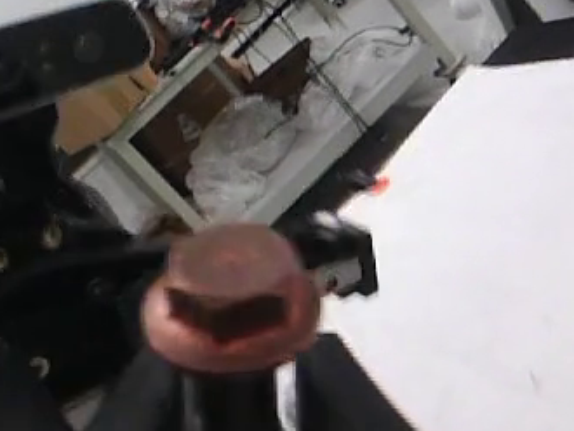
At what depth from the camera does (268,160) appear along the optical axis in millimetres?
2997

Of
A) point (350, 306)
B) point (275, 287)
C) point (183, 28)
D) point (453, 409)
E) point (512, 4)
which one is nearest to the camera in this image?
point (275, 287)

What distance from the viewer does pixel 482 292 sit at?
1.888 feet

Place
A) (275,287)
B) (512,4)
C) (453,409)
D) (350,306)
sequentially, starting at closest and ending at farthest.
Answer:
(275,287) → (453,409) → (350,306) → (512,4)

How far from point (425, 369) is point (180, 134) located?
2.710m

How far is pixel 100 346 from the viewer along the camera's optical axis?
0.685 feet

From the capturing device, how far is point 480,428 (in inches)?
19.13

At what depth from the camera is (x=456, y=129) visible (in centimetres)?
78.6

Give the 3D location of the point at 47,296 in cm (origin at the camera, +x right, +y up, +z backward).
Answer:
(-5.7, -1.9, -20.2)

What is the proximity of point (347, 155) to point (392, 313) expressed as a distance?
2282mm

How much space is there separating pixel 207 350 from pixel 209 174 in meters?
3.019

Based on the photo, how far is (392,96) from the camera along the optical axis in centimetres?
285.1

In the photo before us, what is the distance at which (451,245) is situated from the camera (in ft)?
2.112

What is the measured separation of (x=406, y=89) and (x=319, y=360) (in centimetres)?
280.5

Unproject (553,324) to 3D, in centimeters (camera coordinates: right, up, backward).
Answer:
(15.4, -6.2, -51.2)

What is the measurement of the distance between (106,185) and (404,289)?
8.194 ft

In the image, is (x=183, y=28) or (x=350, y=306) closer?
(x=350, y=306)

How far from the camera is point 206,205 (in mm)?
3016

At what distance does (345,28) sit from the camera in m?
3.288

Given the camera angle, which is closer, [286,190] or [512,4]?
[512,4]

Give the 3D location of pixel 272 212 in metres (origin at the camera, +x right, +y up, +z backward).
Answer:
(-0.049, 0.009, -2.832)

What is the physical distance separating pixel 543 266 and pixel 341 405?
480 mm

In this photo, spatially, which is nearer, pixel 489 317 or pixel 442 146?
pixel 489 317
